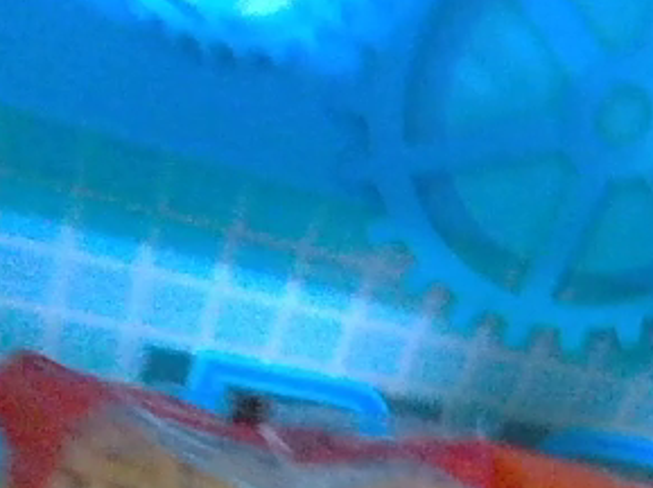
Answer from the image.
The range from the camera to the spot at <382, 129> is 43.9 centimeters.
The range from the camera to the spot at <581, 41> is 42.3 centimeters.
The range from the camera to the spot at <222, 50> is 41.8 centimeters.
